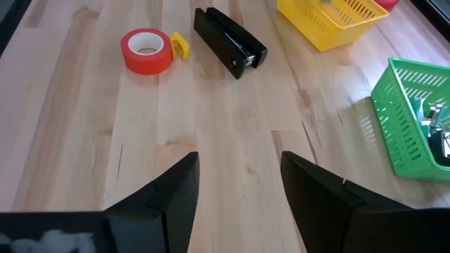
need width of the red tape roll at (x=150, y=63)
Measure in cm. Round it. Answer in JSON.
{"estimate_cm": 6}
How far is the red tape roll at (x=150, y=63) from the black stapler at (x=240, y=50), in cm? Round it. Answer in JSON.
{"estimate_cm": 11}
